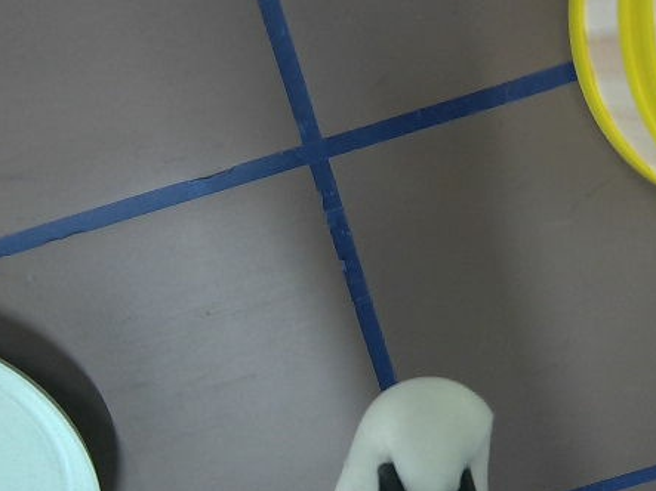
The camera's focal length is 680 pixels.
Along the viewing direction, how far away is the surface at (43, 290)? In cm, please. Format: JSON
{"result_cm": 35.7}
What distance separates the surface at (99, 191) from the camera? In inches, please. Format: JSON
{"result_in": 13.5}
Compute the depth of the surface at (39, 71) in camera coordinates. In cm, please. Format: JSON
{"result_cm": 33.0}
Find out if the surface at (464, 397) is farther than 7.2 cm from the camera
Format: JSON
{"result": true}
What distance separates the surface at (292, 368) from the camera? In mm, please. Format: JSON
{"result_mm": 368}
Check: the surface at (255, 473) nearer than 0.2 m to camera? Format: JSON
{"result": false}
